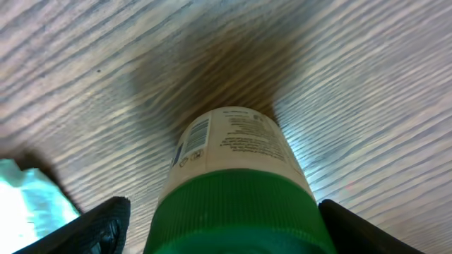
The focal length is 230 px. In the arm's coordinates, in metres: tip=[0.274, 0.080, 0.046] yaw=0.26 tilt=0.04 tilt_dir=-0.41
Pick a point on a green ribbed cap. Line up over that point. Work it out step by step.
Green ribbed cap: pixel (239, 211)
Where the gripper would land: (221, 143)
Offset right in the image: about 0.003 m
Offset up in the image: about 0.024 m, ignoring height (the point only appears below the landing spot because of the viewpoint)
Image right, in the arm's axes = (cos(yaw), sin(yaw)) = (cos(0.26), sin(0.26)) = (0.966, 0.257)
Image up, in the arm's axes = (-sin(yaw), cos(yaw)) = (-0.257, 0.966)
Move = offset right * image right + offset up * image up = 0.003 * (0.966, 0.257) + 0.024 * (-0.257, 0.966) = (-0.003, 0.024) m
Goal = tip + move = (0.274, 0.080) + (-0.003, 0.024) = (0.271, 0.104) m
Distance to move = sqrt((-0.003)^2 + 0.024^2) = 0.024 m
Lined up to begin with (within 0.02 m)? 0.024 >= 0.02, so no
